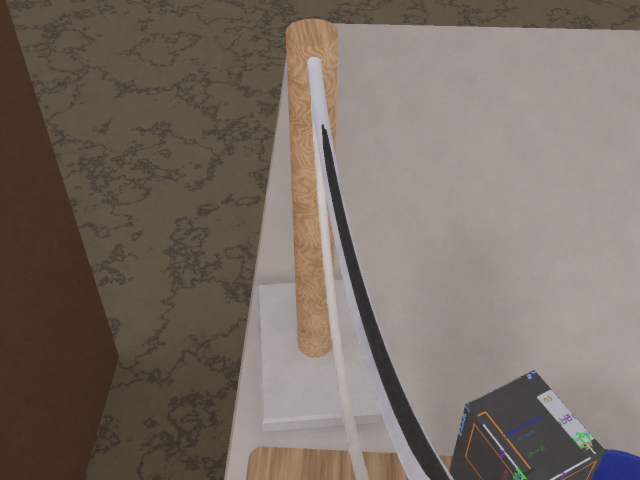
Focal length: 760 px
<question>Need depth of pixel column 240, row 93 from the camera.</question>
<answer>About 2.10 m.</answer>
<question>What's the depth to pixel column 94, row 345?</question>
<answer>Around 1.33 m.</answer>
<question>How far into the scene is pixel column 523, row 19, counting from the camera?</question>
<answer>Estimated at 2.37 m.</answer>
